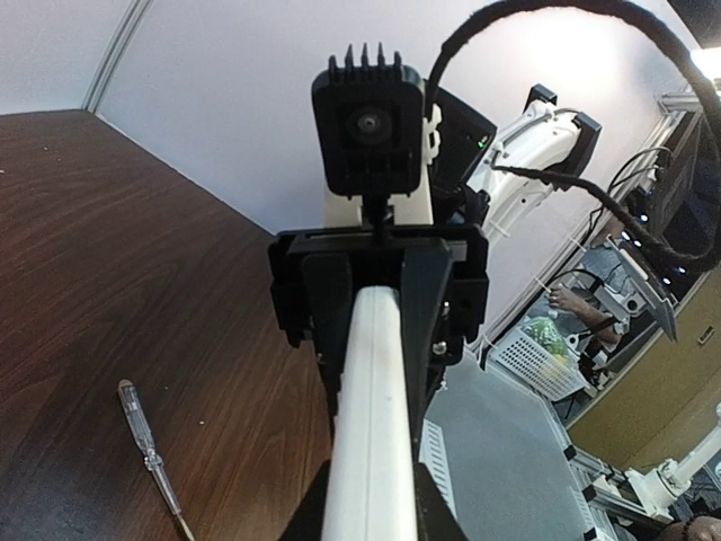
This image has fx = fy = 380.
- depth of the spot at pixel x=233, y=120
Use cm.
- Approximately 62.8 centimeters
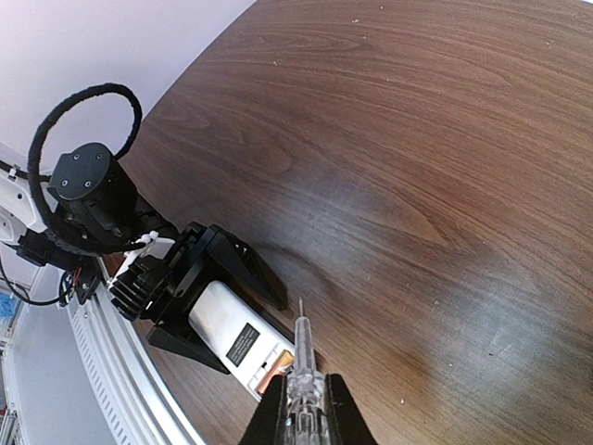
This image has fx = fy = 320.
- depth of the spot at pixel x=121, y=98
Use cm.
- Approximately 56.6 centimeters
